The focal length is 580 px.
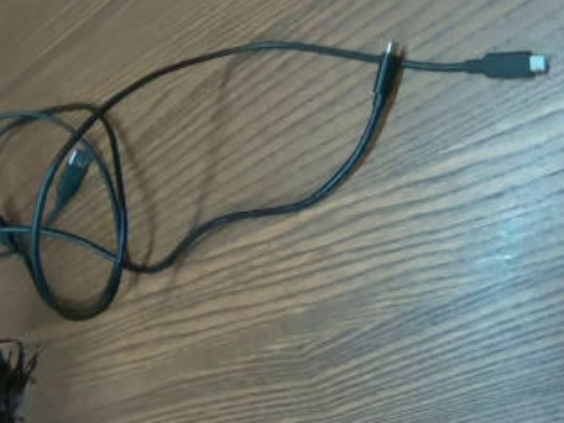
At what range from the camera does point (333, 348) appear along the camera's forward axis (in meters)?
0.34

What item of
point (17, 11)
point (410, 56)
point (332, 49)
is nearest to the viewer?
point (410, 56)

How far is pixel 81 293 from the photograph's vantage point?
18.16 inches

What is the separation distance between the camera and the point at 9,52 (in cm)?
52.4

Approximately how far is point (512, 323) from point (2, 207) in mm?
433

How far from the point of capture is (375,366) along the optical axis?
1.069ft

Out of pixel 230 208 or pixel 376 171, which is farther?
pixel 230 208

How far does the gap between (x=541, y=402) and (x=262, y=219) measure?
0.18 metres

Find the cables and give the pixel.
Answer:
[265,187]

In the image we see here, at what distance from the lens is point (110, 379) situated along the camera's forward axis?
1.447 feet

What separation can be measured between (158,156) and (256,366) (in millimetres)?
161

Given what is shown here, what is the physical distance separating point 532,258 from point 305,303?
0.13 m

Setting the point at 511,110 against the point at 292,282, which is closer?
the point at 511,110

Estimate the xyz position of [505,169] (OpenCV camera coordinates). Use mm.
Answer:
(113, -21, 287)

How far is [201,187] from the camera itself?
1.299 feet

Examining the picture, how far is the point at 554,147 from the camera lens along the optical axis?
0.27 meters

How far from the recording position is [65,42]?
48.1 cm

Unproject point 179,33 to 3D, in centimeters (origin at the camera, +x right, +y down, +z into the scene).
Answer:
(-7.3, -12.7, 41.1)
